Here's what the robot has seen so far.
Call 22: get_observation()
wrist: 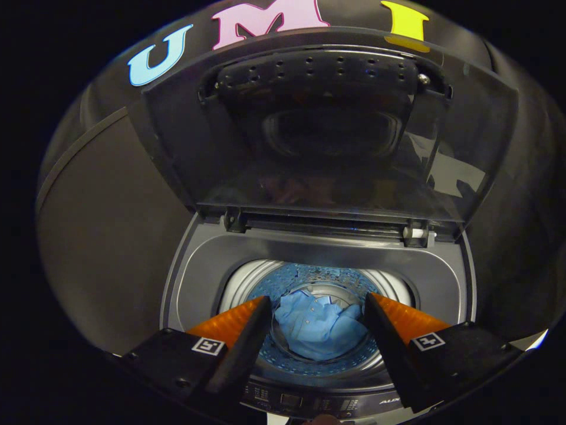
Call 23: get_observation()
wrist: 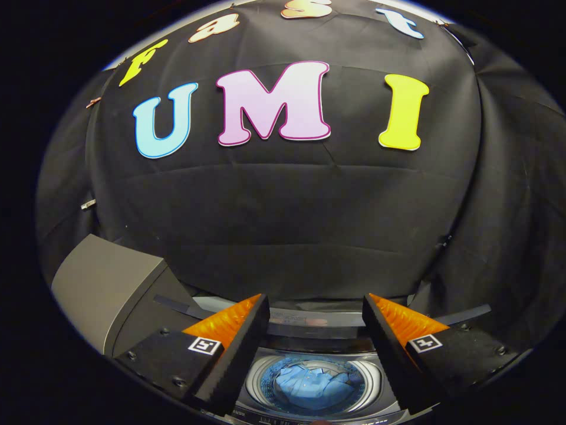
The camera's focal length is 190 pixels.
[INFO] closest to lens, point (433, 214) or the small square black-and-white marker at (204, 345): small square black-and-white marker at (204, 345)
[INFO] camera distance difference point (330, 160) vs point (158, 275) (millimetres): 358
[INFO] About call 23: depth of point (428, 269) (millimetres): 719
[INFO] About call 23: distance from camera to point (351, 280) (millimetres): 813
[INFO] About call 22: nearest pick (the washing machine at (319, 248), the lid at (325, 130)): lid
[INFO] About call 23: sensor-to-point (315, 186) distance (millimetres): 617
